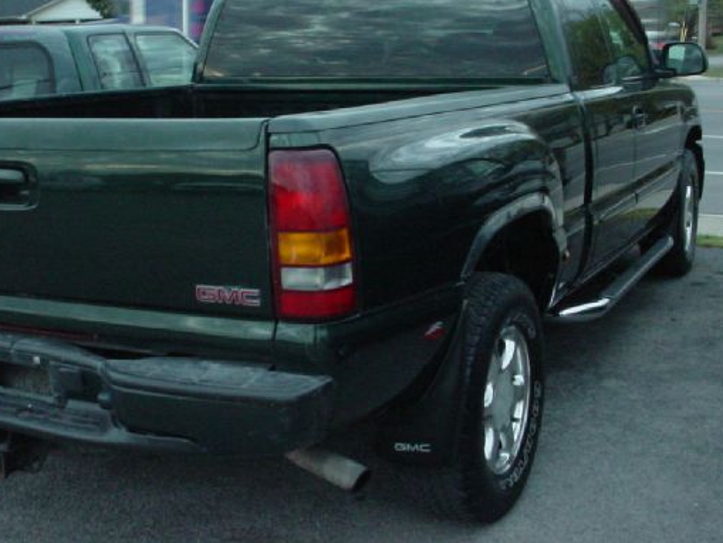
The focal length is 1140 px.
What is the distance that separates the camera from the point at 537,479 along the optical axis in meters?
4.34

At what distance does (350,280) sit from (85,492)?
175cm

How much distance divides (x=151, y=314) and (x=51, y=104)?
172cm

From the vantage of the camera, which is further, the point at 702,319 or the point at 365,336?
the point at 702,319

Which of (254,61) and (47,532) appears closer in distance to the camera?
(47,532)

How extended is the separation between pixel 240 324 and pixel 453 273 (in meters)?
0.76

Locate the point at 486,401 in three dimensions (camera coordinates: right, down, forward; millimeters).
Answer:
(423, 440, 3863)

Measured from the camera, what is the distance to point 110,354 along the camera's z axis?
350 cm

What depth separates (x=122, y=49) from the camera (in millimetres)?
9495

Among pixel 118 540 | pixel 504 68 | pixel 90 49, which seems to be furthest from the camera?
pixel 90 49

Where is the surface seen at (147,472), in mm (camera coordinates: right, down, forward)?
(-837, 785, 4500)

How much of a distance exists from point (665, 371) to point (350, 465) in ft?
8.78

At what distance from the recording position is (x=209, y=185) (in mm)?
3107

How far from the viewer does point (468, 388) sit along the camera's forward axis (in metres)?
3.64

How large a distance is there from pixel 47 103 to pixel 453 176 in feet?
6.38

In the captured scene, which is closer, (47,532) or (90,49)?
(47,532)

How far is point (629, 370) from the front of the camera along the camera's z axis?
18.6 ft

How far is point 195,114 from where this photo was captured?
18.0ft

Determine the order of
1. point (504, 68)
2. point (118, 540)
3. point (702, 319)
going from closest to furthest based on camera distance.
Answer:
point (118, 540)
point (504, 68)
point (702, 319)

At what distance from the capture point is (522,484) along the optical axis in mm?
4112

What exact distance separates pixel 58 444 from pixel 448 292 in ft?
4.17

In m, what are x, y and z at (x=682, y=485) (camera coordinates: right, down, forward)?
(1.20, 0.80, 4.25)

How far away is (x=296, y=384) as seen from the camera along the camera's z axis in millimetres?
3086
